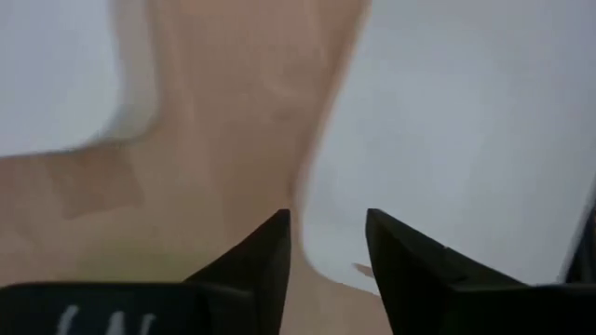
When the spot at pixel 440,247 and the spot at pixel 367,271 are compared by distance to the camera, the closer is the spot at pixel 440,247.
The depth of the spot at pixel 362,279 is 219 mm.
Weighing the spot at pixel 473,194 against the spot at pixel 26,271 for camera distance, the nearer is the spot at pixel 26,271.
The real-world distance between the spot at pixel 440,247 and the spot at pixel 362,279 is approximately 158 mm.
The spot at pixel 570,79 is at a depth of 230 mm.
